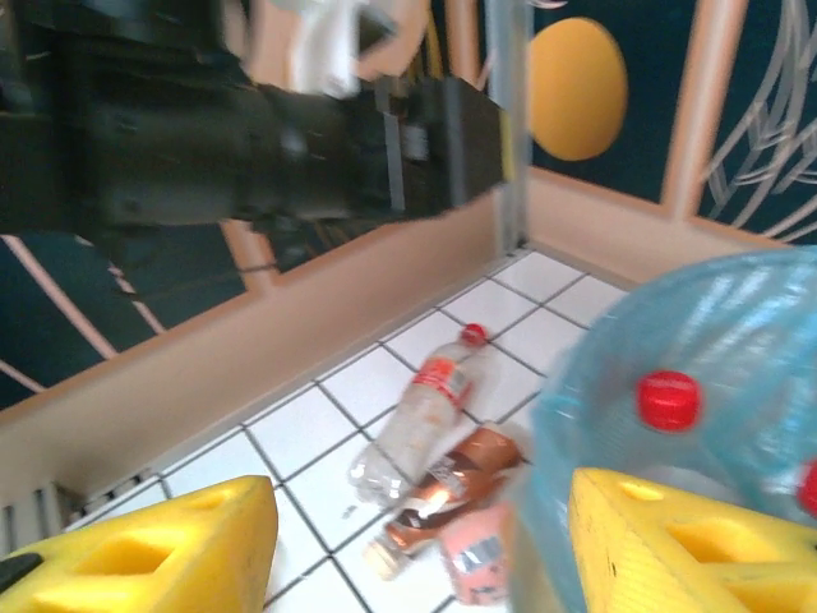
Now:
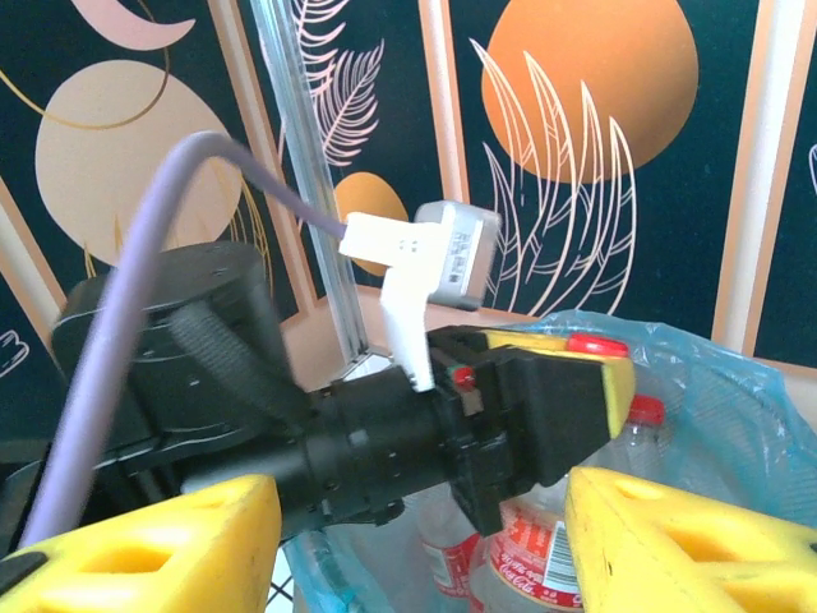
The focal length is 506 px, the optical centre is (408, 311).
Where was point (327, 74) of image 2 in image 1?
out of view
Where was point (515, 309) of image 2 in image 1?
[745, 225]
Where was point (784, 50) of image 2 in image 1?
out of view
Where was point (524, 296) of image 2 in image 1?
[766, 210]
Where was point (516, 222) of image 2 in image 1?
[794, 106]
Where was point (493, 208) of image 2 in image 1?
[764, 82]
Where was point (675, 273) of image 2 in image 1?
out of view
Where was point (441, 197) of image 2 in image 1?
[684, 60]
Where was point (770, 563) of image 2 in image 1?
on the gripper
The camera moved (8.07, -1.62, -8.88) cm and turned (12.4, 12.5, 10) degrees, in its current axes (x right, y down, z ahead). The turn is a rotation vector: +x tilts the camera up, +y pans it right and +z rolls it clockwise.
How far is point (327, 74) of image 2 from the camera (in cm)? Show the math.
Same point in image 1: out of view, so can't triangulate
Estimated depth ≈ 73.3 cm
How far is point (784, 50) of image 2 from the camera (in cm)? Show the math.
Same point in image 1: out of view, so can't triangulate
Estimated depth ≈ 43.0 cm
